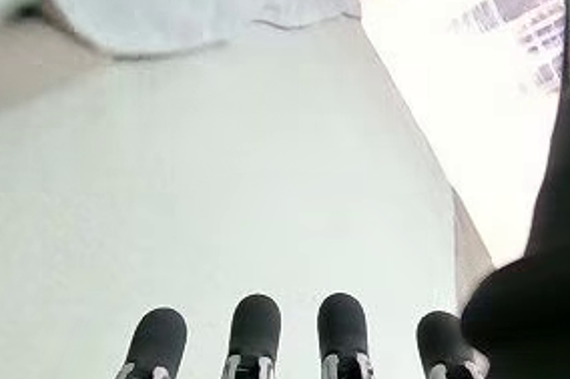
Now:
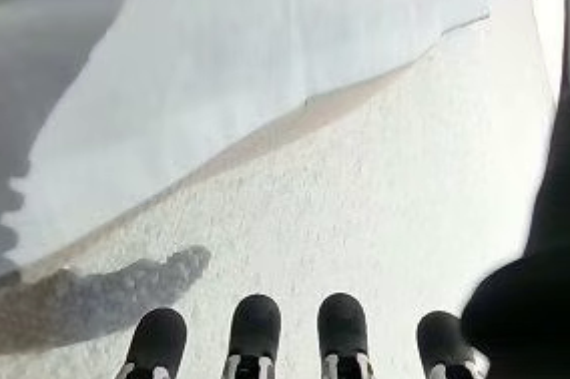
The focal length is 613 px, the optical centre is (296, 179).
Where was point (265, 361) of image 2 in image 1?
on the gripper
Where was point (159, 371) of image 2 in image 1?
on the gripper
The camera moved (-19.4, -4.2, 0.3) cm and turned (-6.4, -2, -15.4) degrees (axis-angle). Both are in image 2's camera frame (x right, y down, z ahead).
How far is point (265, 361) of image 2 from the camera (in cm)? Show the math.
Match in image 1: it moves with the camera, so can't triangulate
Depth by eye: about 15.0 cm
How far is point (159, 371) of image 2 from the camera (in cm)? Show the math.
Match in image 1: it moves with the camera, so can't triangulate
Depth by eye: about 14.2 cm
